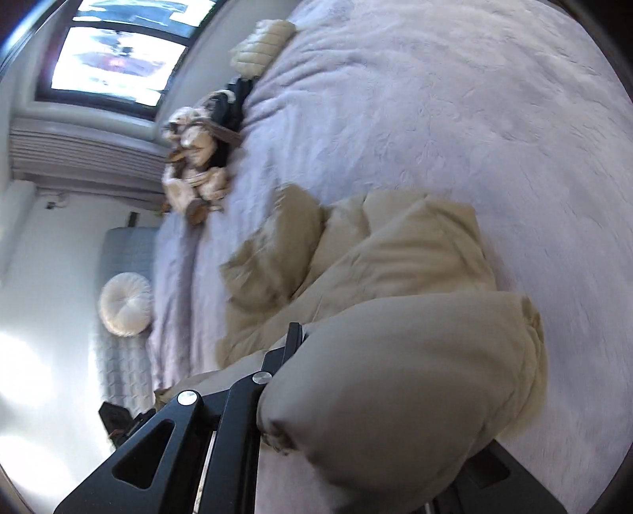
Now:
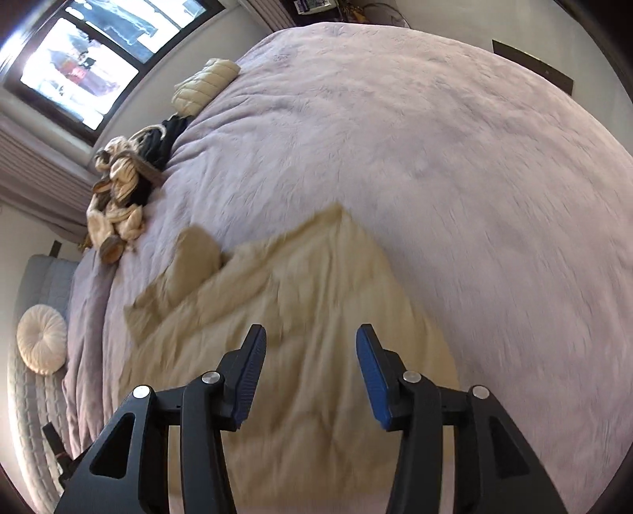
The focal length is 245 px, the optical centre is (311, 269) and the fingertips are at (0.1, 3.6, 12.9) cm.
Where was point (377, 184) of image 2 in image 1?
[467, 140]
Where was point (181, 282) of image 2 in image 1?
[283, 239]
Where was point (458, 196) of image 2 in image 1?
[543, 158]
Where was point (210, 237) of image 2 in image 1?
[306, 192]
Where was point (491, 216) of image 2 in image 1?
[573, 182]
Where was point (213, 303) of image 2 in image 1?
[319, 257]
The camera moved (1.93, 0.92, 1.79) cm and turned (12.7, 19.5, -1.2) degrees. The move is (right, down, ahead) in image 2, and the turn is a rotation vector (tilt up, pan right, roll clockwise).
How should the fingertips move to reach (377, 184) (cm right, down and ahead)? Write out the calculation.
In image 1: (467, 140)
Lens distortion: too large to triangulate
Depth by eye ~ 24.7 cm
Right of the camera ~ 7.2 cm
Down from the camera ~ -9.2 cm
Offset = (right, down, depth) - fingertips = (7.2, -9.2, 24.7) - (0.1, 3.6, 12.9) = (7.1, -12.8, 11.8) cm
If I closed now, would that point be between the fingertips? no
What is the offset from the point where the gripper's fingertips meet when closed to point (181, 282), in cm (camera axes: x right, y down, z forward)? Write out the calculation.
In image 1: (283, 239)
Lens distortion: too large to triangulate
Depth by eye ~ 26.8 cm
Right of the camera ~ -15.8 cm
Down from the camera ~ 1.6 cm
Offset = (right, down, depth) - fingertips = (-15.8, 1.6, 26.8) - (0.1, 3.6, 12.9) = (-15.9, -2.0, 13.9) cm
If I closed now, would that point be between the fingertips? no
